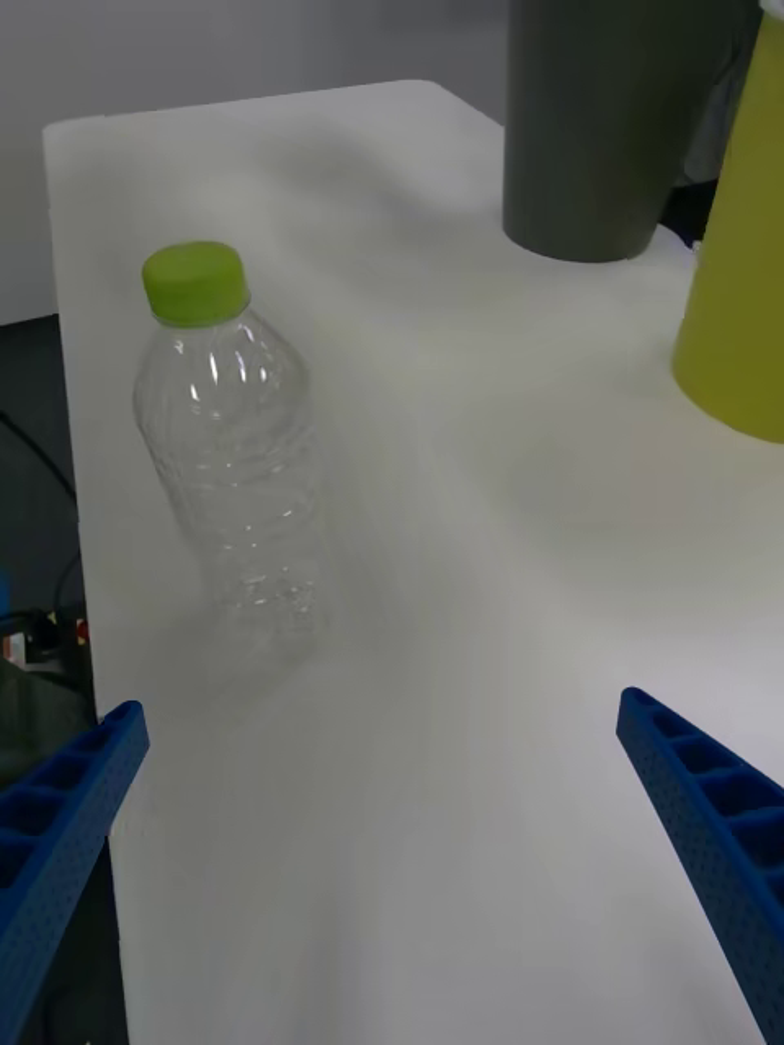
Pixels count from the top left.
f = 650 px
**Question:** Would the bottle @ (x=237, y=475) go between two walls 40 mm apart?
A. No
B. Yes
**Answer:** A. No

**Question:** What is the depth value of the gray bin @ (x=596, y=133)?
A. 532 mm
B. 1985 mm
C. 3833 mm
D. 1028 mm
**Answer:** A. 532 mm

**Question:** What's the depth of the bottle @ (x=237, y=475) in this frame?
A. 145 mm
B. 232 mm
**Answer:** B. 232 mm

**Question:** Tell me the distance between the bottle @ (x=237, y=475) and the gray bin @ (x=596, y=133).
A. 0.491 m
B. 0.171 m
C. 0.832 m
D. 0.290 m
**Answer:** A. 0.491 m

